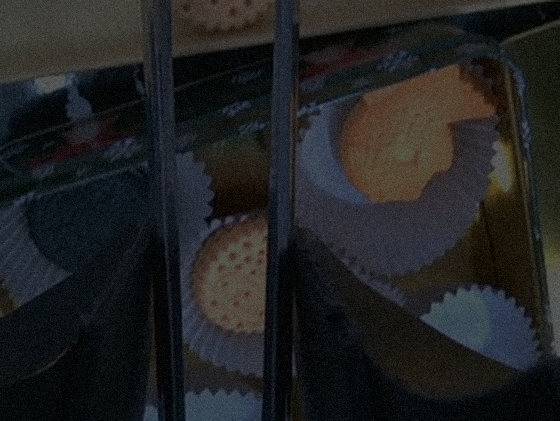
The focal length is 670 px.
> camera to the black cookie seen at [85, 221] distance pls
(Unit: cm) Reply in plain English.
Depth: 22.6 centimeters.
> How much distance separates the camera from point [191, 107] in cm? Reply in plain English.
20.3 centimeters or so.
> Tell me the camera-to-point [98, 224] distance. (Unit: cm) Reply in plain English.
The depth is 22.7 centimeters.
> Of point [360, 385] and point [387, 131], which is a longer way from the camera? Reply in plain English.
I think point [387, 131].
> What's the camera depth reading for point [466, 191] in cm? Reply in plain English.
Approximately 22.5 centimeters.
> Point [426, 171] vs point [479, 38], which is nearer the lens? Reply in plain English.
Point [479, 38] sits closer.
